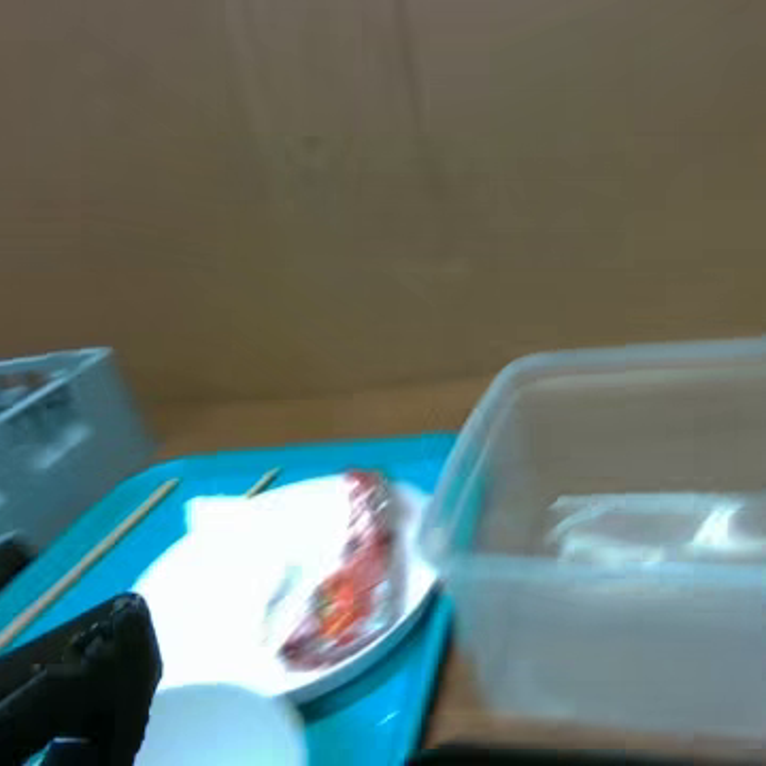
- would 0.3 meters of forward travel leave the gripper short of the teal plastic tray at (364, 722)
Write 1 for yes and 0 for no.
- 0
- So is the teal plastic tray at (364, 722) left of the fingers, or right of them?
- Left, I think.
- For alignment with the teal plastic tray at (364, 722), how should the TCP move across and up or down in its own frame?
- You'd move 0.056 meters left and 0.205 meters down.
